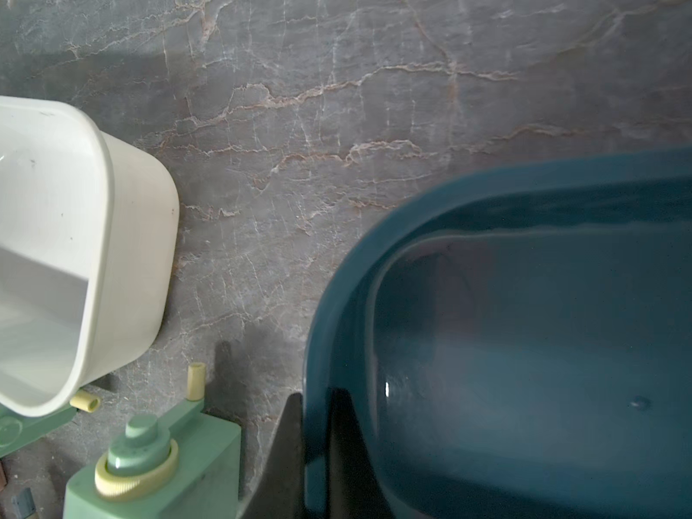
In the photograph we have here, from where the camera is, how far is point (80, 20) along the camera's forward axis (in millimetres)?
220

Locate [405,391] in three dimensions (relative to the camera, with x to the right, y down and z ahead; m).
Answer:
(0.026, 0.055, 0.136)

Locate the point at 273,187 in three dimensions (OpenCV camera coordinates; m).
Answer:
(-0.047, -0.044, 0.182)

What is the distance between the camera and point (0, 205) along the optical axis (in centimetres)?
24.1

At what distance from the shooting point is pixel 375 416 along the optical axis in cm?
13.6

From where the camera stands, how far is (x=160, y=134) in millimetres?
201

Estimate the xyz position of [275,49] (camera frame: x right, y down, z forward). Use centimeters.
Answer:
(-4.6, -12.7, 18.1)

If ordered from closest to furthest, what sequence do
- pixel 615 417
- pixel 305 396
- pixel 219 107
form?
pixel 305 396
pixel 615 417
pixel 219 107

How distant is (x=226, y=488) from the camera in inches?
6.67

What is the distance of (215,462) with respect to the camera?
15.6 centimetres

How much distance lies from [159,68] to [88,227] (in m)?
0.132

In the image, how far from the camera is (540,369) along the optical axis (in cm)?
13.0

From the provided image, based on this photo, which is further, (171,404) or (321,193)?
(171,404)

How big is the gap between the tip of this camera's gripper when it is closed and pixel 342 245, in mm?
95

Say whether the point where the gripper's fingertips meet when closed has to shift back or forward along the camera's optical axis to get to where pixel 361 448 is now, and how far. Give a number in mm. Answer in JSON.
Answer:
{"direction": "back", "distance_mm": 23}

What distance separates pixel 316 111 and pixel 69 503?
0.732 feet

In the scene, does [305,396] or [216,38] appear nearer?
[305,396]

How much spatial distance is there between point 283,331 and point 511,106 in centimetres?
16.9

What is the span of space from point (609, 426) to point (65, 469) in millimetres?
373

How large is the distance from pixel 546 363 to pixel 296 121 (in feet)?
0.565

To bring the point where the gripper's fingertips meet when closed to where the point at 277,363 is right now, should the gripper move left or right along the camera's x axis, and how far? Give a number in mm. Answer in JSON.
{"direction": "left", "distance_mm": 34}

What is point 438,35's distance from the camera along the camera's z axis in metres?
0.161

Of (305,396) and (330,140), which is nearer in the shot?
(305,396)

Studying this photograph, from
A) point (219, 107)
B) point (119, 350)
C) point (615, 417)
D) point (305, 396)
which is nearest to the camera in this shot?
point (305, 396)

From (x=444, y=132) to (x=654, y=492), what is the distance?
165mm

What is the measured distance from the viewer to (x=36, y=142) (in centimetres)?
22.8

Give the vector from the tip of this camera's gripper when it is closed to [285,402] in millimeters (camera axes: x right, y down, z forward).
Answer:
(-29, 36, 86)
